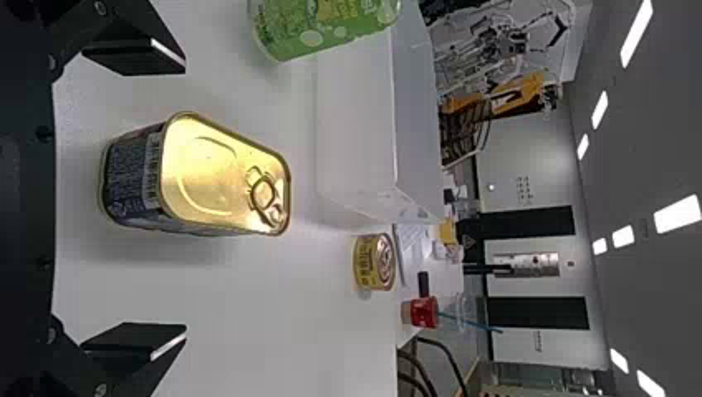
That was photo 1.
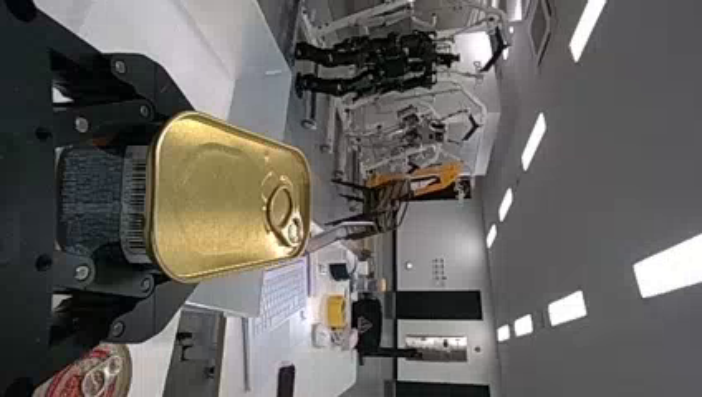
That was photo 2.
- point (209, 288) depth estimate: 15.2 inches
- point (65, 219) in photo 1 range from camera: 6.2 inches
